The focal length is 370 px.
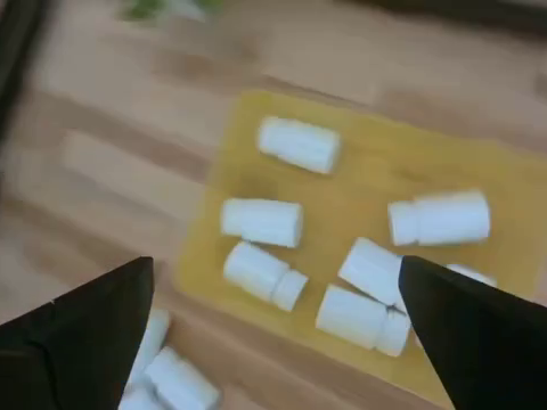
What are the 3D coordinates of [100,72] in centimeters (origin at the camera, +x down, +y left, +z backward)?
(-15.9, 20.7, -42.6)

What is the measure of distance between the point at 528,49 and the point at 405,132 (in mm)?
117

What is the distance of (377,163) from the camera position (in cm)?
34.7

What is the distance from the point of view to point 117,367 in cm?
8.1

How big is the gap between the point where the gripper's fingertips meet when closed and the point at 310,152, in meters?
0.228

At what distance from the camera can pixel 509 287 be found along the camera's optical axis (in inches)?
12.46

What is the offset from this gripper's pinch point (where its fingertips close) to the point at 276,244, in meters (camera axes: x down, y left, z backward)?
(0.016, 0.000, -0.223)

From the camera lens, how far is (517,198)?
321mm

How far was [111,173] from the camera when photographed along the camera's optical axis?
16.18 inches

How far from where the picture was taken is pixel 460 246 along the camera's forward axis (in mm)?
327

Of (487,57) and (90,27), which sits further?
(90,27)

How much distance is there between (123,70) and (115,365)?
416 millimetres

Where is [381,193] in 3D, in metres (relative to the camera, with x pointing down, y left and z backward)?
(-0.011, -0.097, -0.344)

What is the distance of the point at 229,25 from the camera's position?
1.288ft

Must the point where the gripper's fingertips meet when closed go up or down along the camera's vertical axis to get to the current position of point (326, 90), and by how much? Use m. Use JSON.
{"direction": "up", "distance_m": 0.130}

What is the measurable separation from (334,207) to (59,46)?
0.395 meters

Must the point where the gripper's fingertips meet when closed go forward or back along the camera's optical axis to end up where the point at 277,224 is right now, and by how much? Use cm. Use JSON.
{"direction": "forward", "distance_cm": 21.3}

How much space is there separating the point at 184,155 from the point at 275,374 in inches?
9.42

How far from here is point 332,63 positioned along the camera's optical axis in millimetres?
364

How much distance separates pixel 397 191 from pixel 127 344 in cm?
29.8

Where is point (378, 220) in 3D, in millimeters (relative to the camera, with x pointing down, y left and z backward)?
(14, -94, -343)

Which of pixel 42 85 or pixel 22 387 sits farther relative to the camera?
pixel 42 85

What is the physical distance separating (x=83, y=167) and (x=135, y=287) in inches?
15.28

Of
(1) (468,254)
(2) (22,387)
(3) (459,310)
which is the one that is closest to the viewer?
(2) (22,387)

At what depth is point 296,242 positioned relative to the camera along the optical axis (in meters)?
0.333

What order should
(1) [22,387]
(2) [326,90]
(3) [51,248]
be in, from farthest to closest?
(3) [51,248], (2) [326,90], (1) [22,387]
